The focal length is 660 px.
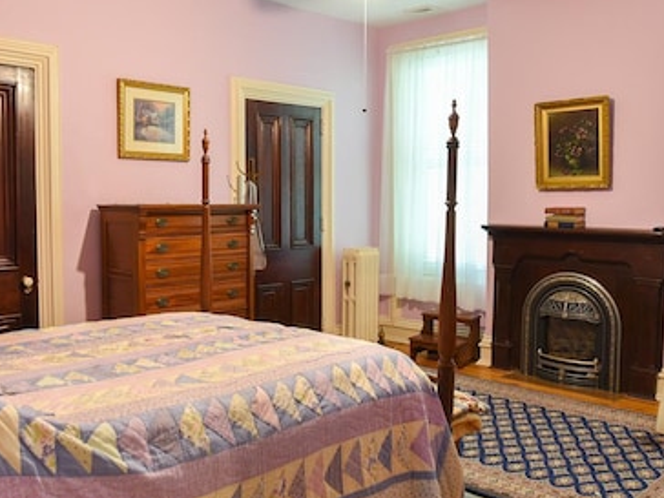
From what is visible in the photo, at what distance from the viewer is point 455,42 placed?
5583mm

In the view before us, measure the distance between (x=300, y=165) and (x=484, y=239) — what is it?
1645mm

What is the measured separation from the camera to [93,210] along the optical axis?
13.5 feet

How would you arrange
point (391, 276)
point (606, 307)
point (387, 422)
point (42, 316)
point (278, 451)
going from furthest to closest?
point (391, 276) > point (606, 307) > point (42, 316) > point (387, 422) > point (278, 451)

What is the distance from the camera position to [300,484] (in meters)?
1.98

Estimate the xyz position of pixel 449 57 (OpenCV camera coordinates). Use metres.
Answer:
(0.99, -1.63, 5.64)

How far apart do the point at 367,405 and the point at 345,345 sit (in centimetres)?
28

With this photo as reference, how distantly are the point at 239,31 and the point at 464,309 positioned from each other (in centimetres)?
289

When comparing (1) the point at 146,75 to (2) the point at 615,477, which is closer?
(2) the point at 615,477

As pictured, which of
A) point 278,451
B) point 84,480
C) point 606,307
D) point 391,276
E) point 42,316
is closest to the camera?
point 84,480

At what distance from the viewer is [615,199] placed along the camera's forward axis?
187 inches

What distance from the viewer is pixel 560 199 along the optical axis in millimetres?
4998

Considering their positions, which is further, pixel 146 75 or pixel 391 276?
pixel 391 276

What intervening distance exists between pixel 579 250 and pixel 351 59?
2.58m

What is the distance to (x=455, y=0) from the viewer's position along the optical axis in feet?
17.4

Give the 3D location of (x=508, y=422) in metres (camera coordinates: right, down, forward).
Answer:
(1.05, 1.04, 4.02)

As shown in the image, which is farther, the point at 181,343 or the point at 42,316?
the point at 42,316

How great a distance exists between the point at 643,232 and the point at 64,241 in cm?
371

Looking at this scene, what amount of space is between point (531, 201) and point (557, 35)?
4.03ft

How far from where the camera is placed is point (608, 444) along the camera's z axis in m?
3.69

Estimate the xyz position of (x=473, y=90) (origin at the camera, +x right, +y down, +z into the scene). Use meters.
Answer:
(1.17, -1.32, 5.53)

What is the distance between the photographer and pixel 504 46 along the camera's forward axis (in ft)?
17.0

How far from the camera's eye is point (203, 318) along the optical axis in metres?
2.92
